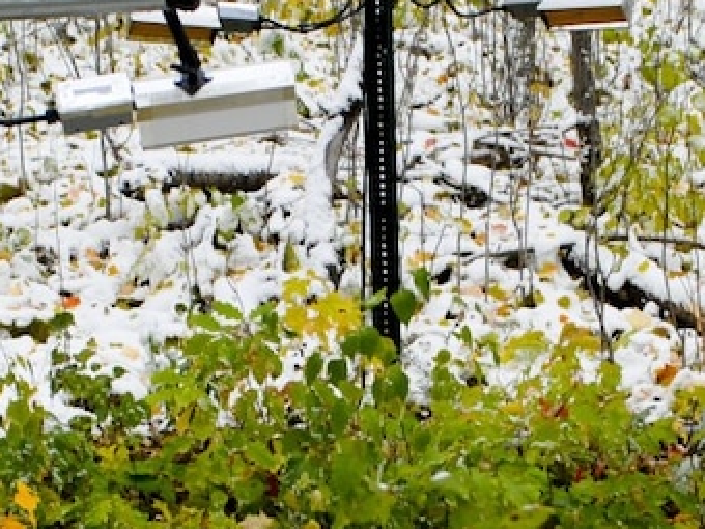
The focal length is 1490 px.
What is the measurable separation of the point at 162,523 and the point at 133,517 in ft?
0.51

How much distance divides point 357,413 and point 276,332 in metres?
0.53

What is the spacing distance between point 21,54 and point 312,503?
5.23 metres

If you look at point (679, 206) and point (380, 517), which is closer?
point (380, 517)

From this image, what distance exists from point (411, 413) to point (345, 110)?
6.24 feet

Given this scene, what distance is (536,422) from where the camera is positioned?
3.61m

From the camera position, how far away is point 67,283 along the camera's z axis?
6.37 meters

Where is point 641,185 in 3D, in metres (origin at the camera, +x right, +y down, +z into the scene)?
(1.11, -0.30, 5.76)

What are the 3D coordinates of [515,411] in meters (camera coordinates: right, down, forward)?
(0.41, 0.37, 3.77)

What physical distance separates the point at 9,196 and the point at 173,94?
5.06 m

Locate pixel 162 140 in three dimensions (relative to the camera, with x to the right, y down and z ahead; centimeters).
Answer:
(-32, -21, 247)

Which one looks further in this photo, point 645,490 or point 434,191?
point 434,191

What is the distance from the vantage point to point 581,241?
6.36 m

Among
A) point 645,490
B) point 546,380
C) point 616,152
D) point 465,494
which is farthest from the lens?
point 616,152

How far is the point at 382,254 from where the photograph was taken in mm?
3856

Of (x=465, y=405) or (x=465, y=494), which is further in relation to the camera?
(x=465, y=405)

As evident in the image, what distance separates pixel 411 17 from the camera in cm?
933

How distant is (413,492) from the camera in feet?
8.50

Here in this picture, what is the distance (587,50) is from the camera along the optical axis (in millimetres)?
7056

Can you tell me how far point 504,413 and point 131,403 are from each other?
3.42 ft

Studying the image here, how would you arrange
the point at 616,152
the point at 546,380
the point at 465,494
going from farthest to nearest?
1. the point at 616,152
2. the point at 546,380
3. the point at 465,494

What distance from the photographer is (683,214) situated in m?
5.68

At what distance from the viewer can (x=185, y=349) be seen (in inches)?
149
